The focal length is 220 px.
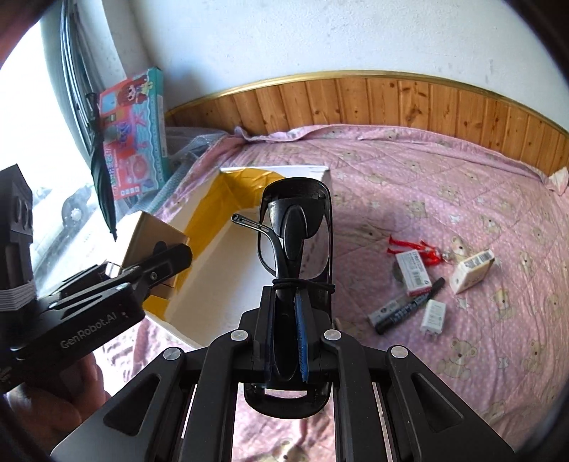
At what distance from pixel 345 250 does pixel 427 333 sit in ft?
0.634

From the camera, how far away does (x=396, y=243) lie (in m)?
0.337

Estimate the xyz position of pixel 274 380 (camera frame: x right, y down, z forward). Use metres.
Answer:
(-0.004, 0.069, 0.088)

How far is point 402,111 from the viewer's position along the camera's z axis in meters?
0.485

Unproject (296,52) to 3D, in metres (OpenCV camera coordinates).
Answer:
(0.043, -0.537, 0.475)

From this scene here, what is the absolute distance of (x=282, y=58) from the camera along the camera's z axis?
1.649 ft

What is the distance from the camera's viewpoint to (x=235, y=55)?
53.3cm

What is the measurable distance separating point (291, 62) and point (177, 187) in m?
0.540

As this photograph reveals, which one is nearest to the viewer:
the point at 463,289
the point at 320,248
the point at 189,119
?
the point at 320,248

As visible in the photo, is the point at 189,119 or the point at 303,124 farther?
the point at 189,119

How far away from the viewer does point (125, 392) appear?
1.66 inches

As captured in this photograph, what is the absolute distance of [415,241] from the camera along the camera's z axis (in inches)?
13.11

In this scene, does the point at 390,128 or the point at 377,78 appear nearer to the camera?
the point at 377,78

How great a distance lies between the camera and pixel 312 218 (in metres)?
0.132

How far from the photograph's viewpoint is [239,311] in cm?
32.4

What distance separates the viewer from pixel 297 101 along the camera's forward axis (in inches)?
23.61

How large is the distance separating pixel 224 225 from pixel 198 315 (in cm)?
20.0

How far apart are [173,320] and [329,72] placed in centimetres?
71.9

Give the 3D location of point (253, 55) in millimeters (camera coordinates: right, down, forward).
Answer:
(-90, -572, 520)

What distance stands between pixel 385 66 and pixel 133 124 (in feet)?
2.782

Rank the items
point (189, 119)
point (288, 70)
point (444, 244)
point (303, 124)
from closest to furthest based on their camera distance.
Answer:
point (444, 244), point (288, 70), point (303, 124), point (189, 119)

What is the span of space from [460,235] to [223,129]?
2.802ft

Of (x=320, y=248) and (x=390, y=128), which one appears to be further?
(x=390, y=128)
